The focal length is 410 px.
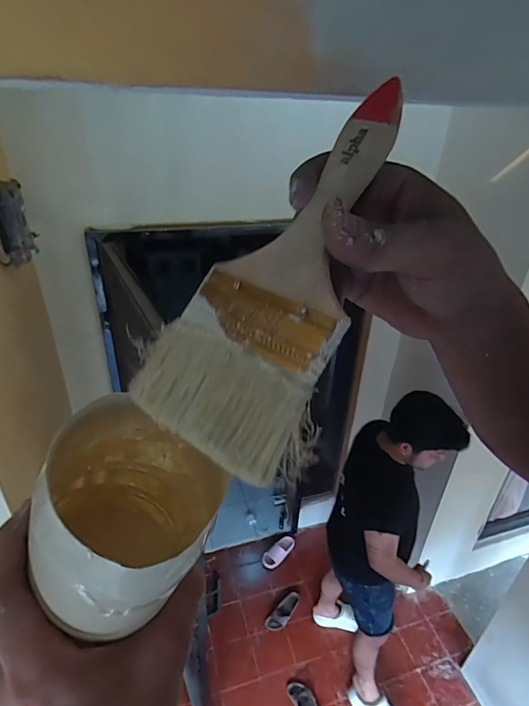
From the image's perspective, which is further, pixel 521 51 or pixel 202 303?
pixel 521 51

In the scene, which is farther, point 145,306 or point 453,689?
point 453,689

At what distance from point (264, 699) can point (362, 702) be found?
46.7cm

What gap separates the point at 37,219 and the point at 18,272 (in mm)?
297

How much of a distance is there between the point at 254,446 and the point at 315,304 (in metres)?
0.061

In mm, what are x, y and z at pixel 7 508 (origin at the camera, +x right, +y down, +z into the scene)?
(-587, 355, 946)

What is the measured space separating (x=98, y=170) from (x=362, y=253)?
1.384m

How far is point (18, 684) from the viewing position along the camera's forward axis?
0.169 metres

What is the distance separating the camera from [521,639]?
1.658m

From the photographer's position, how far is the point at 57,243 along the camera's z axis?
150.9 centimetres

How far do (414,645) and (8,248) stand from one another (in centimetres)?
270.9

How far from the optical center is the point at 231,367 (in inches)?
6.56

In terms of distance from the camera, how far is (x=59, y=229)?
1476mm

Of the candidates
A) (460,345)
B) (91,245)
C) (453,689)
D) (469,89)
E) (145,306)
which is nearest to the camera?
(460,345)

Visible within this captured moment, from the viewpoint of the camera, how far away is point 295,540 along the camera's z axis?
105.27 inches

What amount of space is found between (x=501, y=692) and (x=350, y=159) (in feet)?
7.459

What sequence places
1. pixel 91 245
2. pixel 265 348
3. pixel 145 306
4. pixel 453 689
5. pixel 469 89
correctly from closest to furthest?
pixel 265 348, pixel 469 89, pixel 145 306, pixel 91 245, pixel 453 689

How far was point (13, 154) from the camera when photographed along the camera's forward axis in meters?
1.203

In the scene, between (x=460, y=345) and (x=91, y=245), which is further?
(x=91, y=245)

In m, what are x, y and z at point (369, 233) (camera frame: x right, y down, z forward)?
(0.044, -0.050, 0.171)

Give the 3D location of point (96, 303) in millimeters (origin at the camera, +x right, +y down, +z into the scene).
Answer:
(-667, -198, 1642)

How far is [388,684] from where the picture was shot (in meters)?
2.136

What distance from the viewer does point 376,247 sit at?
0.173 m
